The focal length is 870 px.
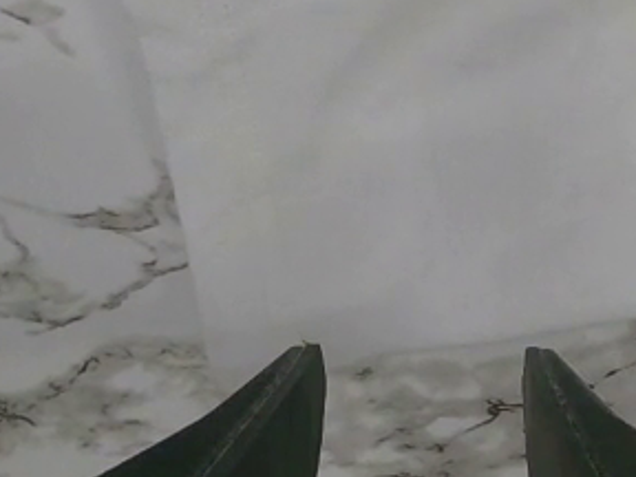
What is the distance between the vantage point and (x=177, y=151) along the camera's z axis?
219mm

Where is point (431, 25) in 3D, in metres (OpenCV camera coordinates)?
(0.027, -0.050, 0.201)

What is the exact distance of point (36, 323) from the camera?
0.779 ft

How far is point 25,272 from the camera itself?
0.234 meters

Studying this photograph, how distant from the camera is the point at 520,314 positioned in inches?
8.56

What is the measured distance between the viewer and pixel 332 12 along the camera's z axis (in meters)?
0.204

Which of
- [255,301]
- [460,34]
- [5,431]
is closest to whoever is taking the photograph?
[460,34]

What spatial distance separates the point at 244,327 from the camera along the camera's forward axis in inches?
9.05

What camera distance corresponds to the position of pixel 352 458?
237mm

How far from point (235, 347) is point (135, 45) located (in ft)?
0.260

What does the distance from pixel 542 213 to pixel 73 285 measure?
121 millimetres

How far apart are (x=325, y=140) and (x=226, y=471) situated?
130 mm

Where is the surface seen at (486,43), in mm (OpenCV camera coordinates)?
(40, -46, 200)

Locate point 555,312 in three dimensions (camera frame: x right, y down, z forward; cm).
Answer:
(6.1, 1.9, 21.6)

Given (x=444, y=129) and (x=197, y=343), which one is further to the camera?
(x=197, y=343)

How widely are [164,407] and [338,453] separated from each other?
1.90 inches

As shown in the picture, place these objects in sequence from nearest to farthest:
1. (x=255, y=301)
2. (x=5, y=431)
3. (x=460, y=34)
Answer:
(x=460, y=34), (x=255, y=301), (x=5, y=431)

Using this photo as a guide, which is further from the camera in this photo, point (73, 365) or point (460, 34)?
point (73, 365)

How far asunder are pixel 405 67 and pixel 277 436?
0.385ft

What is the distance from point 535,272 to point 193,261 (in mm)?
87

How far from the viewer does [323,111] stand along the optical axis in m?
0.210

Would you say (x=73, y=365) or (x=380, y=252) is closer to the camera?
(x=380, y=252)

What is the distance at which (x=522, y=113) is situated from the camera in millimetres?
203
